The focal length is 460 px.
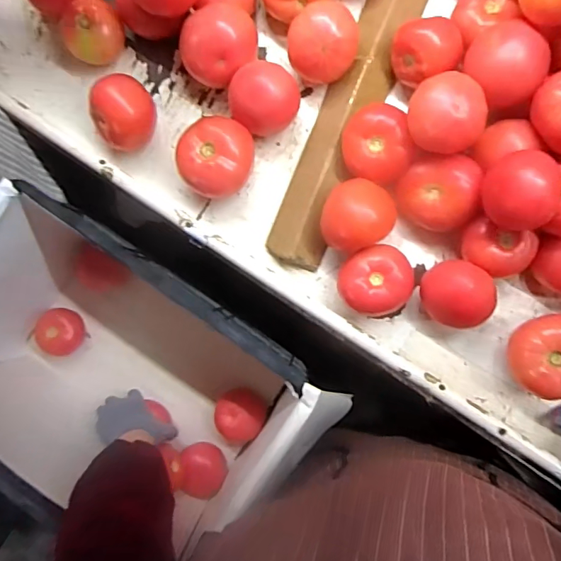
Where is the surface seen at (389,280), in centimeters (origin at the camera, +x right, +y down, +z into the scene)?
(11.9, 0.0, 50.5)

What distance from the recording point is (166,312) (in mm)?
797

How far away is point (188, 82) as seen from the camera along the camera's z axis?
0.592 meters

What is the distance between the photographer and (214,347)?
0.818m

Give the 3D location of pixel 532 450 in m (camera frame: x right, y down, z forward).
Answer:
(0.289, 0.195, 0.531)

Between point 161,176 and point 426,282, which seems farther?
point 161,176

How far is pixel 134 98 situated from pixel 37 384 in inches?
20.11

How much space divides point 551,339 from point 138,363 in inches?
25.91

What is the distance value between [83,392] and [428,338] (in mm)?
597

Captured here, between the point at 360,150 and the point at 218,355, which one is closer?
the point at 360,150

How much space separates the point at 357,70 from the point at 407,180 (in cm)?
14.9

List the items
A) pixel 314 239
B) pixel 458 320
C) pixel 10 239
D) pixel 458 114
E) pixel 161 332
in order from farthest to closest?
1. pixel 161 332
2. pixel 10 239
3. pixel 314 239
4. pixel 458 320
5. pixel 458 114

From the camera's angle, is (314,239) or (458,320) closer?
(458,320)

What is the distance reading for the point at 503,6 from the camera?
504mm

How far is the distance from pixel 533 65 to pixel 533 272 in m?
0.220

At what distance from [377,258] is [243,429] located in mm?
382

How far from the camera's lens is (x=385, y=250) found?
0.505m

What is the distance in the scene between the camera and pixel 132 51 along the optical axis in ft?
1.943

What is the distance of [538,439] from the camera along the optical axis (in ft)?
1.785

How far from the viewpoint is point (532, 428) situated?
546 millimetres

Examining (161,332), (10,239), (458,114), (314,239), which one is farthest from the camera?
(161,332)

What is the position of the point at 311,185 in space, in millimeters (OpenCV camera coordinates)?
(37, -114, 551)

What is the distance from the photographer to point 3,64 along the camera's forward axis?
60.4cm
